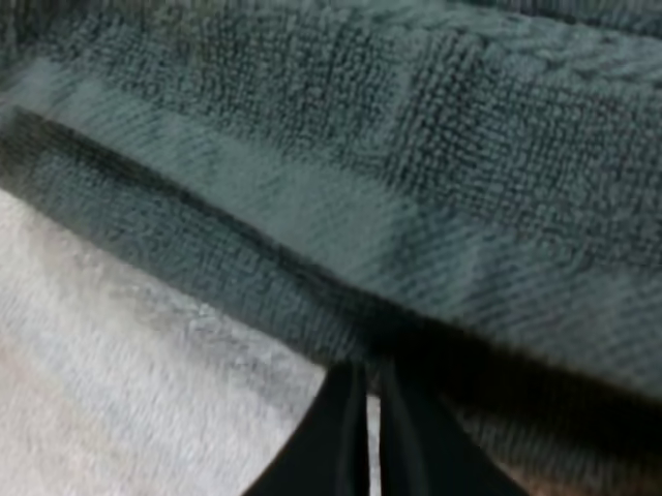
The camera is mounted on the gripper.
Query: Tell me the distance from the camera to the spot at column 278, row 97. (in cm) Return JSON.
Result: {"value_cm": 13.1}
Query: Find the distance between the spot at column 244, row 173 and the camera. (in cm) Return JSON.
Result: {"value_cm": 13.7}
Query: How much distance lies between the spot at column 504, row 70 and the spot at column 605, row 183, point to point? (in cm) Return JSON.
Result: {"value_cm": 2.6}
